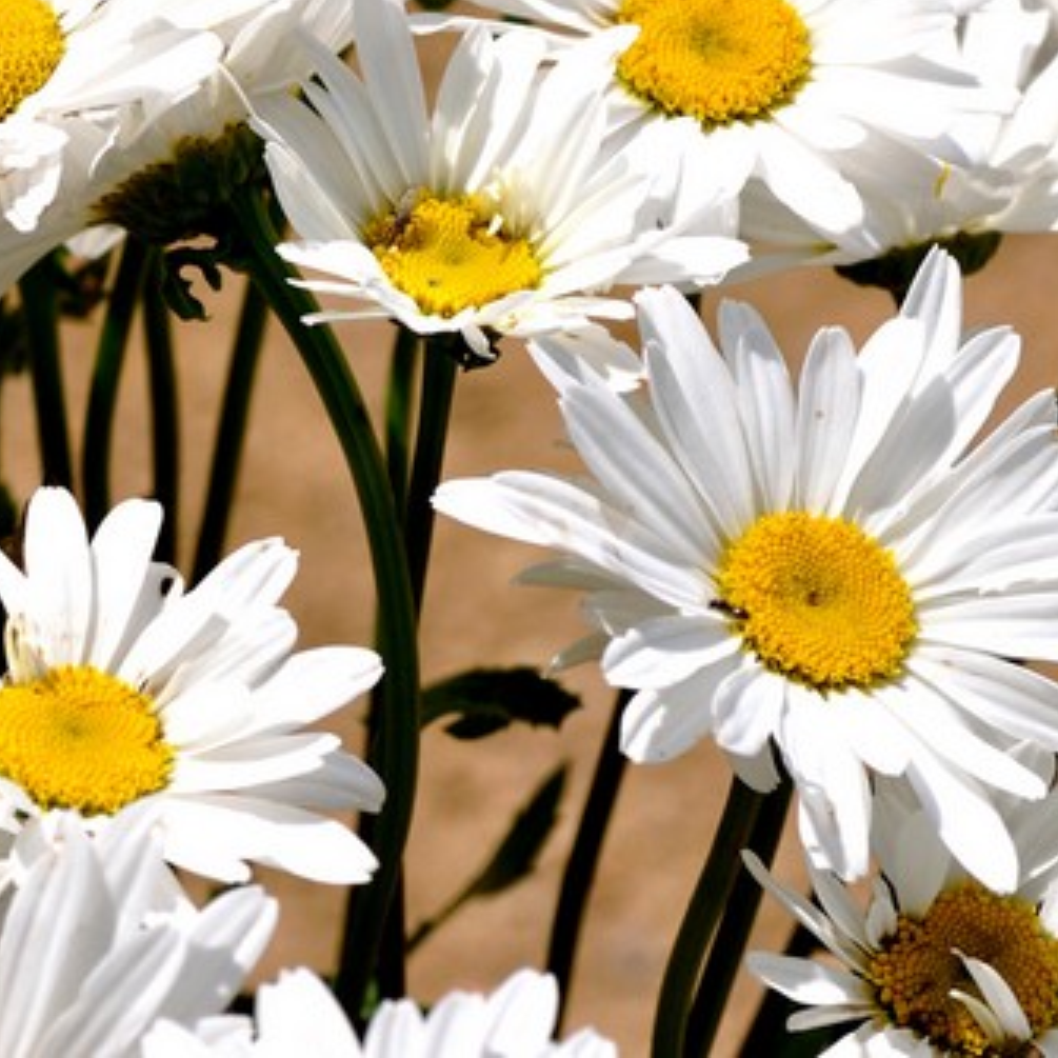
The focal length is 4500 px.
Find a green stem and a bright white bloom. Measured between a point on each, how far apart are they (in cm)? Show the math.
Green stem: at (390, 617), depth: about 46.7 cm
Bright white bloom: at (838, 563), depth: about 45.7 cm
Difference in the image plane: about 4.5 cm
Depth difference = 46.7 - 45.7 = 1.0 cm
Total distance = sqrt(difference in the image plane^2 + depth difference^2) = sqrt(4.5^2 + 1.0^2) = 4.6 cm
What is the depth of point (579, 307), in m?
0.460
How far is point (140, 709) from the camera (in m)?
0.457
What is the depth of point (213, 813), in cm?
44.8
